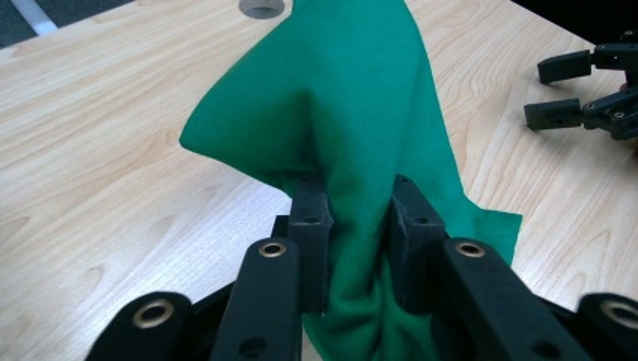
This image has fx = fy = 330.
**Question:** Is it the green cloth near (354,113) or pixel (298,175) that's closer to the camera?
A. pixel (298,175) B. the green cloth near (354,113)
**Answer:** B

